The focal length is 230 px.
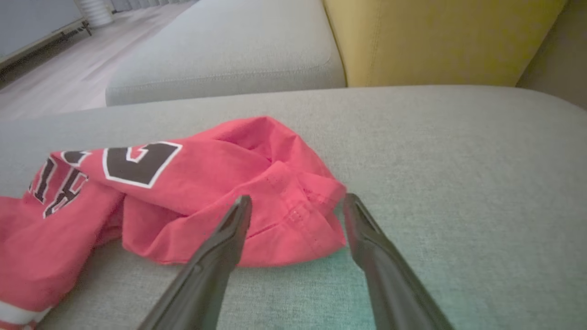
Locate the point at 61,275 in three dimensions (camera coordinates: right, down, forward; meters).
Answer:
(-0.141, 0.056, 0.131)

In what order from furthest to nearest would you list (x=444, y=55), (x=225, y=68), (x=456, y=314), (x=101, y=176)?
(x=225, y=68) > (x=444, y=55) > (x=101, y=176) > (x=456, y=314)

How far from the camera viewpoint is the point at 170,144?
0.168 m

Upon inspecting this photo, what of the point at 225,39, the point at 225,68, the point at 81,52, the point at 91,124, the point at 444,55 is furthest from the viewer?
the point at 81,52

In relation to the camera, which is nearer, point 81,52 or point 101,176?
point 101,176

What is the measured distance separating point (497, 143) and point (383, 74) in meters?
0.253

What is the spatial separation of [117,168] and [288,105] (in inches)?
7.79

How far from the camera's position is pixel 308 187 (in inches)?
5.86

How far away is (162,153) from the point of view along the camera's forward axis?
16.0 cm

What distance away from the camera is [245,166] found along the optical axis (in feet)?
0.568

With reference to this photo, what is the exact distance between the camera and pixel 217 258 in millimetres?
73

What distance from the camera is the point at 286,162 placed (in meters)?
0.170

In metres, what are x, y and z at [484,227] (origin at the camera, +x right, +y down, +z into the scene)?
(0.132, 0.031, 0.153)

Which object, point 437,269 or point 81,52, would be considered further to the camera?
point 81,52

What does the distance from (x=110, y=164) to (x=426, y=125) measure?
11.01 inches

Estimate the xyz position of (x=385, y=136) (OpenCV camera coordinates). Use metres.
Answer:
(0.091, -0.046, 0.223)

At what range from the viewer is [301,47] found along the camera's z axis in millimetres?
490

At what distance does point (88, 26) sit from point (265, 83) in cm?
337.8

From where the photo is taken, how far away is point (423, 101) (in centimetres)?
27.2

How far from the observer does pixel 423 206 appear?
0.167 metres

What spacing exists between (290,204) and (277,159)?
1.94 inches

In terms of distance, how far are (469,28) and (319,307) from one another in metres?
0.444

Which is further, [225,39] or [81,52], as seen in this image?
[81,52]
